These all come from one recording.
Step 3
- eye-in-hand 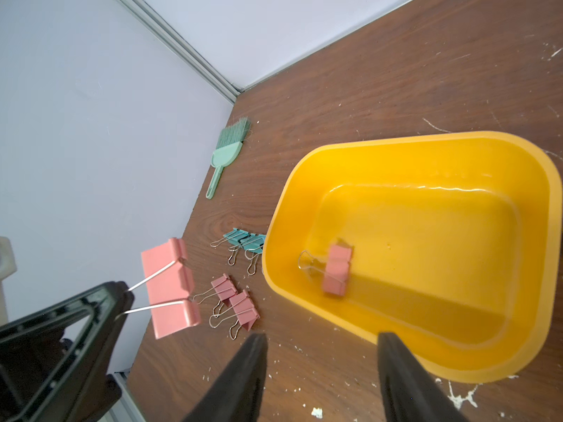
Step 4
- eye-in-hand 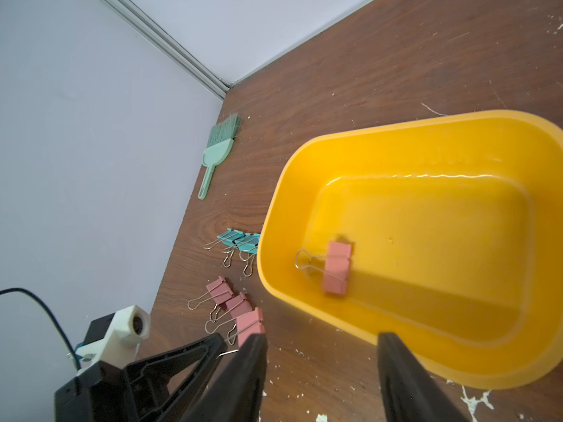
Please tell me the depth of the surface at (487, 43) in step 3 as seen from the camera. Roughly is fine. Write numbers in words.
Twenty-six centimetres
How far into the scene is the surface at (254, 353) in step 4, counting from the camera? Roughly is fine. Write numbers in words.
Eight centimetres
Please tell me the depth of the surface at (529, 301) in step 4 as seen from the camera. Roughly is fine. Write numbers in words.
Fifteen centimetres
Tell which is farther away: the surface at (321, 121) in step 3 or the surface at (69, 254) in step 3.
The surface at (69, 254) in step 3
